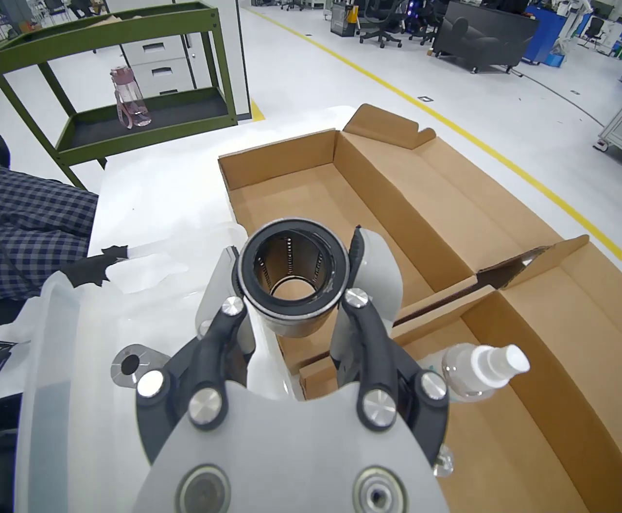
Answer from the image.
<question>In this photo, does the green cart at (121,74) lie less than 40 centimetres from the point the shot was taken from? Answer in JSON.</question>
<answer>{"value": false}</answer>
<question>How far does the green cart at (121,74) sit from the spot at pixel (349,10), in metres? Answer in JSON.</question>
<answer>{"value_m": 4.082}</answer>
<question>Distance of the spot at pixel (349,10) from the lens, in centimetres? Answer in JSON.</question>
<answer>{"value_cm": 323.8}</answer>
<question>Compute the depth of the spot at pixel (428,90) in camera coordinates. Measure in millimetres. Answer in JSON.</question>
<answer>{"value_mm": 2216}</answer>
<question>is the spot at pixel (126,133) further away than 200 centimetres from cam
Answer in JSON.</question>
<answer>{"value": false}</answer>
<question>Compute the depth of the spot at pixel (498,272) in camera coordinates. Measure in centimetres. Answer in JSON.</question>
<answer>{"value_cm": 23.0}</answer>
